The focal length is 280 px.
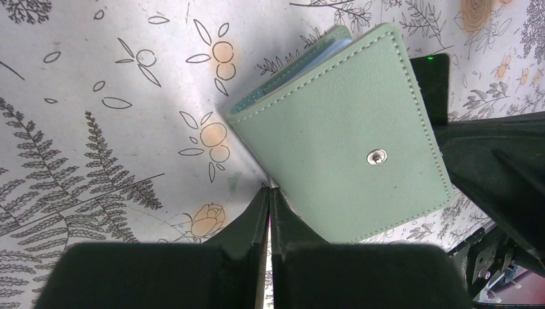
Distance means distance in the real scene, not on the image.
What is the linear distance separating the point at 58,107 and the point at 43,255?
59 millimetres

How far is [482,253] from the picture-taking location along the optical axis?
0.311m

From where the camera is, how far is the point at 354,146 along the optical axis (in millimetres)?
121

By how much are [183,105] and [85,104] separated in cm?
3.5

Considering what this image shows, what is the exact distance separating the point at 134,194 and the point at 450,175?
15.1 cm

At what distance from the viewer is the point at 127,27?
101mm

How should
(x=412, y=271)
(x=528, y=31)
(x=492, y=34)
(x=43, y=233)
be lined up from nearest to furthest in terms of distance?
(x=412, y=271)
(x=43, y=233)
(x=492, y=34)
(x=528, y=31)

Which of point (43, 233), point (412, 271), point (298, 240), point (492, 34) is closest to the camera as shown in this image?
point (412, 271)

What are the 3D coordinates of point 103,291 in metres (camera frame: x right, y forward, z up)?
(-0.019, 0.030, -0.015)

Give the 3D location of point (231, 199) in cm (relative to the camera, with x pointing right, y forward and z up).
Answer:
(-2.2, 14.2, -2.2)

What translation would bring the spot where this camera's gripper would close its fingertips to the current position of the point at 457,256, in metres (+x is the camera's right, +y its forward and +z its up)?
(0.202, 0.148, -0.089)

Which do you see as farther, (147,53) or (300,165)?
(300,165)

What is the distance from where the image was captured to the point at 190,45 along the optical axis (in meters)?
0.113

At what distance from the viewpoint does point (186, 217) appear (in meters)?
0.133

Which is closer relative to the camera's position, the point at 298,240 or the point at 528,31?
the point at 298,240

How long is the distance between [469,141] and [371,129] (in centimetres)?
5.4

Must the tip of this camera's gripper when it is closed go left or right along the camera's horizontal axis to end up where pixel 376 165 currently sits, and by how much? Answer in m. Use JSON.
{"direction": "right", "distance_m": 0.049}

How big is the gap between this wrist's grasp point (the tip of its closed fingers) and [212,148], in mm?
40

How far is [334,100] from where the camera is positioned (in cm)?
10.9

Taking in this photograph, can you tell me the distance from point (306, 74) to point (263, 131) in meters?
0.030

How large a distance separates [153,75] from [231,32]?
38 mm

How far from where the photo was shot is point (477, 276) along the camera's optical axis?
0.321m

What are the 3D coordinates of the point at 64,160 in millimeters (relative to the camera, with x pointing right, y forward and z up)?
(-79, 103, -1)

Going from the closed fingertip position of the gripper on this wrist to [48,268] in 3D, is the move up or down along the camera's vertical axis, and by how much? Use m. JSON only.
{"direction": "down", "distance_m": 0.026}

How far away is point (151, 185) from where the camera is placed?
0.121 meters

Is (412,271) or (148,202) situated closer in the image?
(412,271)

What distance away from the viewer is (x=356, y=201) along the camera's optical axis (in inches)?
5.45
